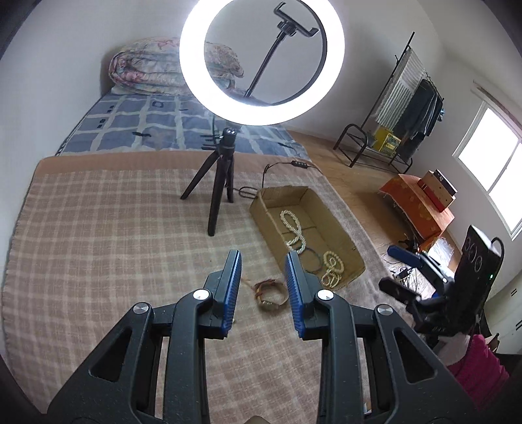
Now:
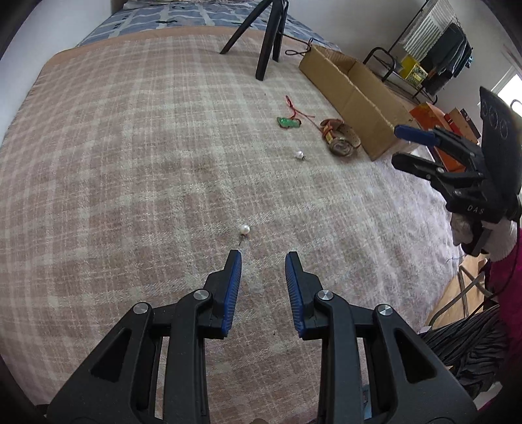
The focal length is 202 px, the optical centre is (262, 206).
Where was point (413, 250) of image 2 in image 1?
hidden
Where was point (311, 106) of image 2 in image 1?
[251, 263]
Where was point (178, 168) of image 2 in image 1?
hidden
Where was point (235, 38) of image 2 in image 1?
[191, 188]
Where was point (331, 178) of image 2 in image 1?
[256, 333]
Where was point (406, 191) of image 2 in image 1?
hidden
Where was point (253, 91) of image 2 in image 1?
[201, 258]
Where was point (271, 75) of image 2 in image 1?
[222, 228]
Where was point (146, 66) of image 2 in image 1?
[119, 217]
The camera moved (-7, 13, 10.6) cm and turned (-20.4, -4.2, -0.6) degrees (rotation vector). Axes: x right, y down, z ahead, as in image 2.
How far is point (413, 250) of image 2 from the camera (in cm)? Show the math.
In image 1: hidden, so can't triangulate
Depth by eye ≈ 23.2 cm
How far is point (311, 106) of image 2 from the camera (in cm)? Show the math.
In image 1: (251, 263)
Lens distortion: too large to triangulate
Depth by eye ≈ 28.4 cm
